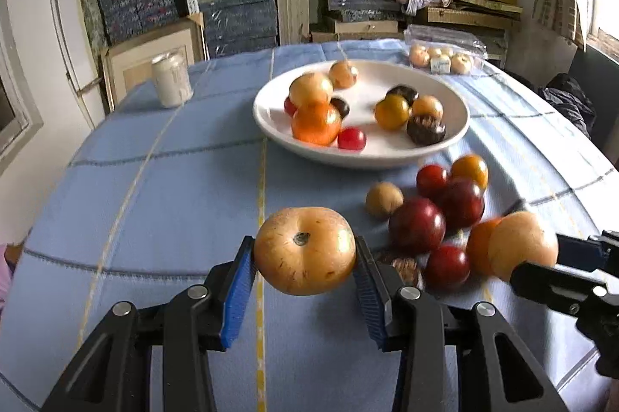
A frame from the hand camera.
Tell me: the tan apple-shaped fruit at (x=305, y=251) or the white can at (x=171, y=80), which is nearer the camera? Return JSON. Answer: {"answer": "tan apple-shaped fruit"}
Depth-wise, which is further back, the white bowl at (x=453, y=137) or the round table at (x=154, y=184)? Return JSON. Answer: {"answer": "round table"}
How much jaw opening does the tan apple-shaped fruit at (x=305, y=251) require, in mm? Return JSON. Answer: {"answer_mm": 43}
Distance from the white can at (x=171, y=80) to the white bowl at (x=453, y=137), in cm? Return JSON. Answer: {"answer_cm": 41.0}
